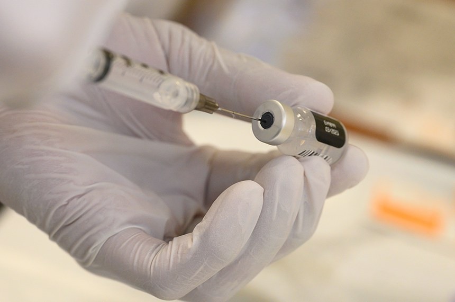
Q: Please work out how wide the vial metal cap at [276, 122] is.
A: I'd estimate 1.2 cm.
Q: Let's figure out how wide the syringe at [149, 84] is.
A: The syringe at [149, 84]: about 1.0 cm.
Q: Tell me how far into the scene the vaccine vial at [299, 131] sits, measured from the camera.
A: The camera is 19.9 cm from the vaccine vial at [299, 131].
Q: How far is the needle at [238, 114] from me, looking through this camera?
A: Close to 20.7 cm.
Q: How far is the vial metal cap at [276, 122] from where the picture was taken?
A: The depth is 19.3 cm.
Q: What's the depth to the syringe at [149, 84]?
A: It's about 20.2 cm away.
